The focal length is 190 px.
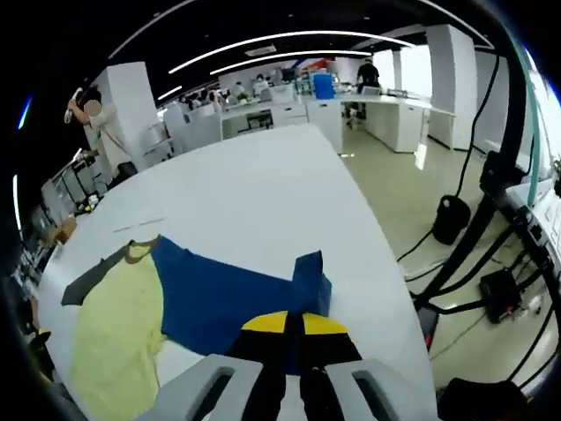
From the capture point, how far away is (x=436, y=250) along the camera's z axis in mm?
951

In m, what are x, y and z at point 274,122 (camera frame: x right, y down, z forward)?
(-0.077, -1.054, 2.060)

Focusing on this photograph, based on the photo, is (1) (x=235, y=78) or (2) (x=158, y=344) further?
(1) (x=235, y=78)

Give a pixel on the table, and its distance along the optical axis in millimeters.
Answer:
(263, 184), 417 millimeters

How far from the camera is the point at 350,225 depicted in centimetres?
27.0

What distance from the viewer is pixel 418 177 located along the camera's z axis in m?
1.630

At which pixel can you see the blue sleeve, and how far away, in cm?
(232, 295), 21.3 cm

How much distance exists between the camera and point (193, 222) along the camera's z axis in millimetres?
360

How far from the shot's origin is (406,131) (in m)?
1.967

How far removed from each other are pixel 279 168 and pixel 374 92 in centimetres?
320.9

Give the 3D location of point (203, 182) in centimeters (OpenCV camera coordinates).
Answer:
(-22.5, -8.5, 51.2)

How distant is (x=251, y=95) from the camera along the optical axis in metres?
4.873

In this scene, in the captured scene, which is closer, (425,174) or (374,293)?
(374,293)

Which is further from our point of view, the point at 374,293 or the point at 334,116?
the point at 334,116

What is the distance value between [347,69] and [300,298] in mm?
5988

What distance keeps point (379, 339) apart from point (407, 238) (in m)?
1.248

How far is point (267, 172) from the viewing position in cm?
46.5

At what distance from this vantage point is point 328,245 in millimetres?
249

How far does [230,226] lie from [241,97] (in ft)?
18.645
